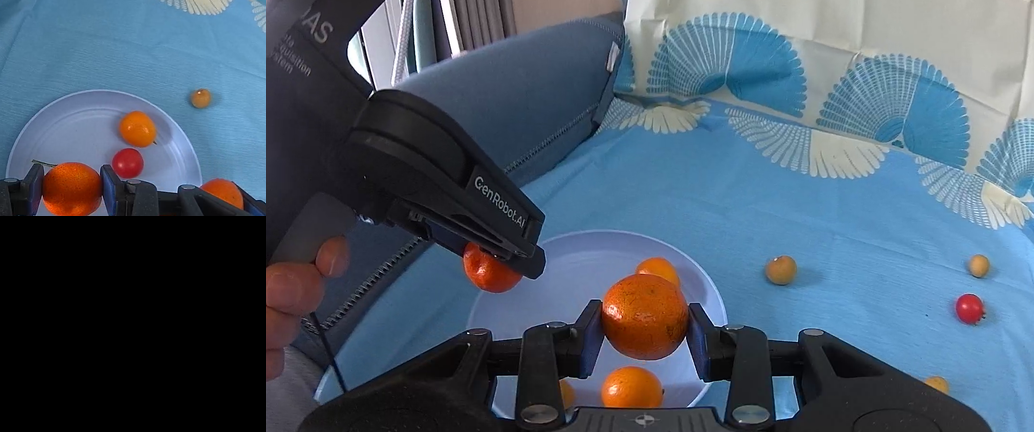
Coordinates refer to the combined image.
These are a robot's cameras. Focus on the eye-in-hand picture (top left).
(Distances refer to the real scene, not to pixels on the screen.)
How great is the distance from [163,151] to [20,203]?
0.198m

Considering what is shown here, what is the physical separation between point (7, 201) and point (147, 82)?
260 mm

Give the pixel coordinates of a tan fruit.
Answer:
(200, 98)

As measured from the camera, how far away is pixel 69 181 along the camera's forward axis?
119 millimetres

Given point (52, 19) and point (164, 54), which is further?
point (164, 54)

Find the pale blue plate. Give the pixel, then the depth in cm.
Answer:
(47,128), 23.2 cm

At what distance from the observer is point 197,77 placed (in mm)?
349

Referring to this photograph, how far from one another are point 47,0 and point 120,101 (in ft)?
0.657

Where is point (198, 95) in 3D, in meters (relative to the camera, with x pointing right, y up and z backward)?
(0.087, 0.016, -0.318)

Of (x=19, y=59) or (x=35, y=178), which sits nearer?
(x=35, y=178)

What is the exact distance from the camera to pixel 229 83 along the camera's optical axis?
36.5 cm

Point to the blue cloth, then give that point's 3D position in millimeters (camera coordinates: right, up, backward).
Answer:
[97,47], at (-45, 79, -318)

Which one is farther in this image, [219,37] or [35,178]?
[219,37]

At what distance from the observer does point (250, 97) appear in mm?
366

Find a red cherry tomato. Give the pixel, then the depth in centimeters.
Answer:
(127,163), 23.2 centimeters

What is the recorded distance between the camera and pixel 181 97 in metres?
0.325

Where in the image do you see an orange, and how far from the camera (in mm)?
(72, 195), 117 mm

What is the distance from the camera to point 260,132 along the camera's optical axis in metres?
0.339

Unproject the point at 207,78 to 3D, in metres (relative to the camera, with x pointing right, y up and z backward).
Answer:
(0.112, 0.042, -0.355)

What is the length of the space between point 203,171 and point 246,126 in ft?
0.356

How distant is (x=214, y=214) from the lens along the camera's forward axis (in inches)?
3.35

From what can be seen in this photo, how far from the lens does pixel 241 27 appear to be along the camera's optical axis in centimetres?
44.7
